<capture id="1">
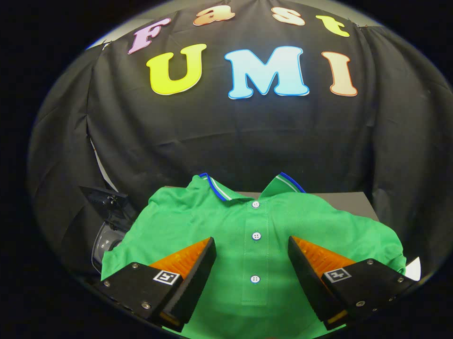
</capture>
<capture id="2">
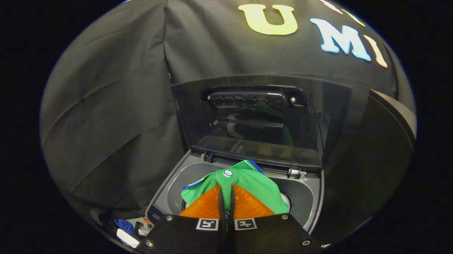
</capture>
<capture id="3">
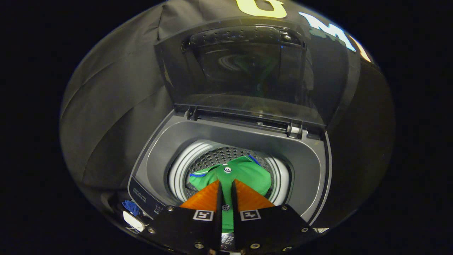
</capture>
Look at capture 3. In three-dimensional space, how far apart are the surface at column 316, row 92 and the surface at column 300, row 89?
31 mm
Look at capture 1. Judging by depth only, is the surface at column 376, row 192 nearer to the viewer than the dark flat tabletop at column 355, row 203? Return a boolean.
false
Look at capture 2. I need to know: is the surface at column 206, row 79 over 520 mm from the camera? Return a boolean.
false
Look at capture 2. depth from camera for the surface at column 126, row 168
552 mm
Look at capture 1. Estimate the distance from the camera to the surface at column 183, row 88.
637 mm
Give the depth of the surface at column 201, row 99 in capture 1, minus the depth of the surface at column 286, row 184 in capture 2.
410 mm
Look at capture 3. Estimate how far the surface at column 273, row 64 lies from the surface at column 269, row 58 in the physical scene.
14 mm
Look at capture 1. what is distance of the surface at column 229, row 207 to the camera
192 mm
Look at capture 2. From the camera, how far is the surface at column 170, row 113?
699 mm
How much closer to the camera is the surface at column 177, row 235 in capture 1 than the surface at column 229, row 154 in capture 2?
153 mm
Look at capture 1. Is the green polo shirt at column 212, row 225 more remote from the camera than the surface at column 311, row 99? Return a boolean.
false
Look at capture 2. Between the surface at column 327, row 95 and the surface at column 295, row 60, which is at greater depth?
the surface at column 295, row 60
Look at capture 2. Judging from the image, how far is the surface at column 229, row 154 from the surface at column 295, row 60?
629 mm
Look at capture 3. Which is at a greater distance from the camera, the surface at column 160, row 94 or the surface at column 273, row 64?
the surface at column 160, row 94
